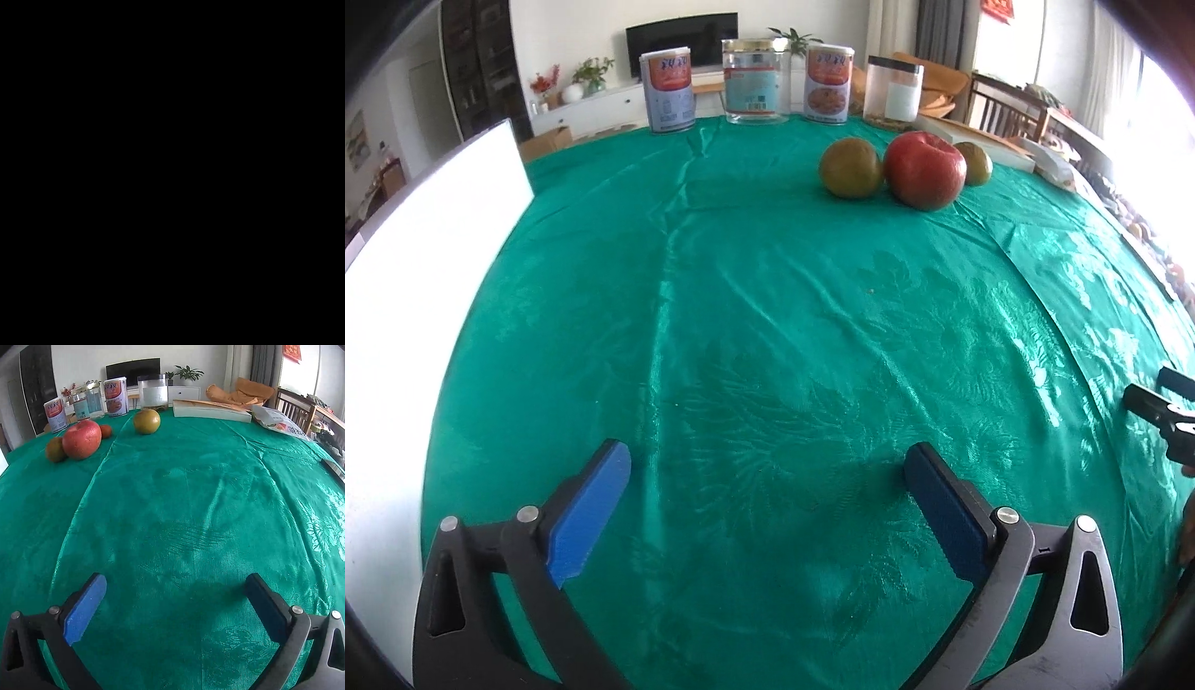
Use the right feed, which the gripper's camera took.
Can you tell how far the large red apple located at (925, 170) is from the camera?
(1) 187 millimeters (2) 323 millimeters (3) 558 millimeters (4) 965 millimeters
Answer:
1
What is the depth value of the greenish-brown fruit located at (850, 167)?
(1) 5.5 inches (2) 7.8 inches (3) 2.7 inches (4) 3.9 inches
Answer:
2
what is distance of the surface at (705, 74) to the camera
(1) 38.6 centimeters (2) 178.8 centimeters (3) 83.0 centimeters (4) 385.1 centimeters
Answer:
2
